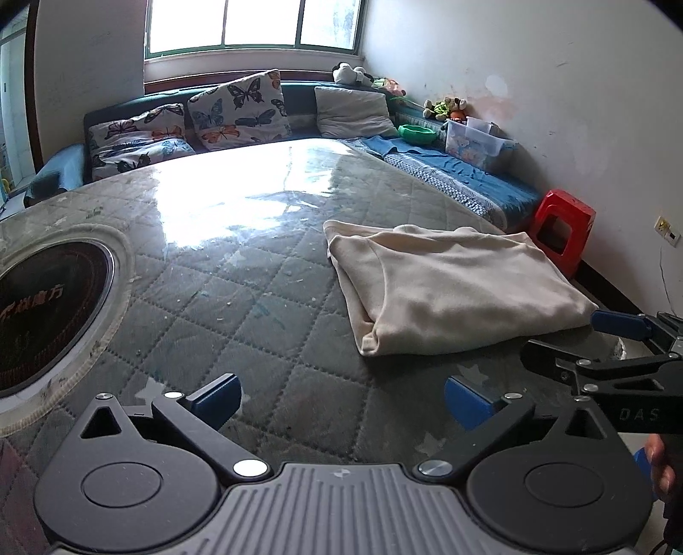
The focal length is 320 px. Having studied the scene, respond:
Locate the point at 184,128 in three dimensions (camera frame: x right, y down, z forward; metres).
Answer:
(-0.929, -0.997, 1.475)

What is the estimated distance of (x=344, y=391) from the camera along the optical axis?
0.621ft

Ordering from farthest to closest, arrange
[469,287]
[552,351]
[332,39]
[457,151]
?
[332,39], [457,151], [469,287], [552,351]

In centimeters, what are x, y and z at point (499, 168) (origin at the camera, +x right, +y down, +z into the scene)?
(96.1, -80.9, 166.3)

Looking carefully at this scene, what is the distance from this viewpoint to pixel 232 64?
1915mm

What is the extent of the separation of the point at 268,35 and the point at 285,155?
2.535 metres

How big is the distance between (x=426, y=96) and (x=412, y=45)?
1.656 feet

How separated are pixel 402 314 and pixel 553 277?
206mm

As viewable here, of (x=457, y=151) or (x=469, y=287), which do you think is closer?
(x=469, y=287)

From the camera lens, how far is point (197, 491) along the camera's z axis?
0.157 ft

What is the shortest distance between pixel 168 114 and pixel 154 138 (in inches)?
7.11

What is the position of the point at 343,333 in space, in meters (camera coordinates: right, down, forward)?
(0.000, 0.024, 0.226)

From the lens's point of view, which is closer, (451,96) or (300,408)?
(300,408)

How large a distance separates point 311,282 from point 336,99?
6.846 ft

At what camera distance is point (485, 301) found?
23.3 centimetres

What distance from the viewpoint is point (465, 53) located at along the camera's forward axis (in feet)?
5.227

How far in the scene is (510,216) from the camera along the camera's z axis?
1.323 m

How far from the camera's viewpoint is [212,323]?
215mm

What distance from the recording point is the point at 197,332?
0.208 metres

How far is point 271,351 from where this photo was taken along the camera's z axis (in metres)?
0.205

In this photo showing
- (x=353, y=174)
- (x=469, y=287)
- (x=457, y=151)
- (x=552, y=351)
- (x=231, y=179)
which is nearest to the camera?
(x=552, y=351)

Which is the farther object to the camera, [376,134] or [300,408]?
[376,134]

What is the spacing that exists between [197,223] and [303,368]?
0.221m
